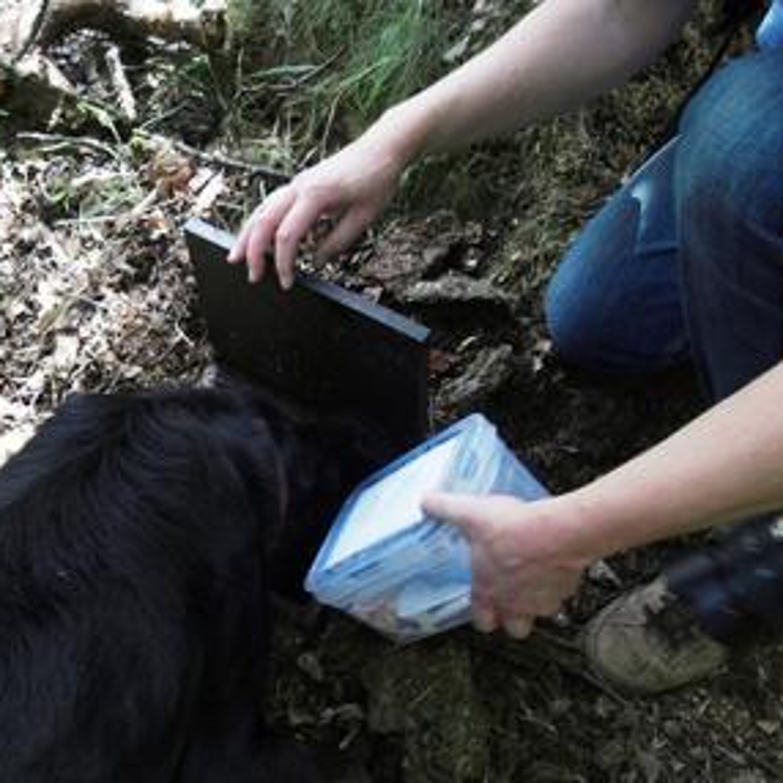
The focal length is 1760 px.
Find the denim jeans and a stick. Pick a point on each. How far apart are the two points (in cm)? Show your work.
Denim jeans: pixel (729, 307), depth ~ 123.5 cm
Stick: pixel (212, 157), depth ~ 178.0 cm
Difference across the image ~ 44.8 cm
Depth difference = 178.0 - 123.5 = 54.5 cm
Total distance = sqrt(difference across the image**2 + depth difference**2) = sqrt(44.8**2 + 54.5**2) = 70.5 cm
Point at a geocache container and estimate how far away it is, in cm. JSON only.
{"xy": [409, 540], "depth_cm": 117.8}
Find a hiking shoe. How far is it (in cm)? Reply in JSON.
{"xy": [650, 644], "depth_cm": 134.7}
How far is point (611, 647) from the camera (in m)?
1.368
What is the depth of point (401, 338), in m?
1.325
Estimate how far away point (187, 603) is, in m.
1.233
